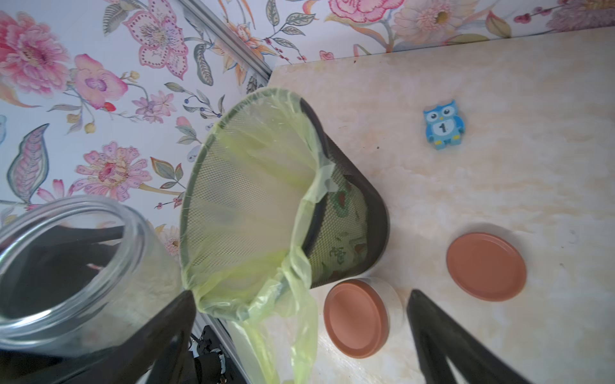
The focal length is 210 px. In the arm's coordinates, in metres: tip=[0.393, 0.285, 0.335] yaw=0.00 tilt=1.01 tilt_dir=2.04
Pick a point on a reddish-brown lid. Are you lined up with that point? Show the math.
Reddish-brown lid: at (485, 264)
Where the gripper would land if lowered straight down: (421, 288)
Gap right in the picture ≈ 0.084 m
Gap up in the picture ≈ 0.029 m
Picture right, in the arm's axes = (cos(yaw), sin(yaw)) = (cos(0.00), sin(0.00)) = (1.000, 0.000)
Picture up, in the arm's axes = (-sin(yaw), cos(yaw)) = (0.000, 1.000)
Move = gap right · picture right + gap up · picture up = 0.084 · (1.000, 0.000) + 0.029 · (0.000, 1.000) = (0.084, 0.029) m
Target = tip + move = (0.393, 0.285) + (0.084, 0.029) = (0.477, 0.314) m
Distance to move = √(0.084² + 0.029²) = 0.089 m
Lined up (within 0.02 m)? 0.089 ≥ 0.02, so no
